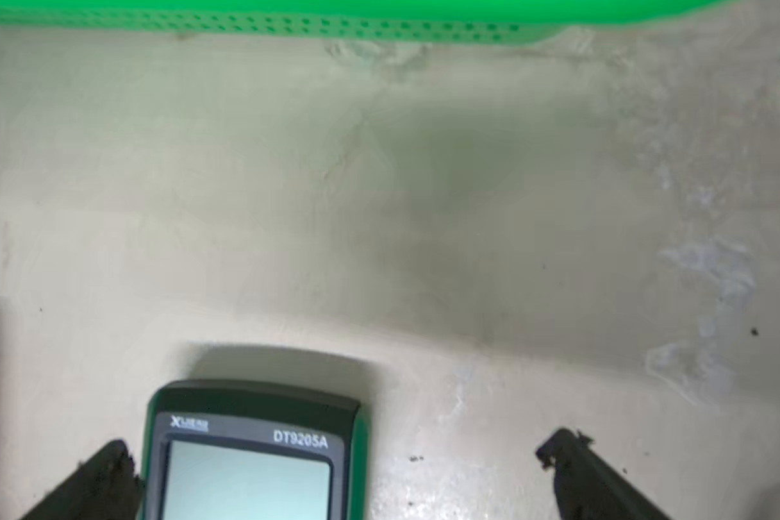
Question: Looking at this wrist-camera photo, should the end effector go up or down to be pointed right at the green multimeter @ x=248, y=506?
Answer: down

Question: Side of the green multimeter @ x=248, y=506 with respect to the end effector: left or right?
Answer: left

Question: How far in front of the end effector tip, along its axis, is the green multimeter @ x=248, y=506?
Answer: roughly 1.4 inches

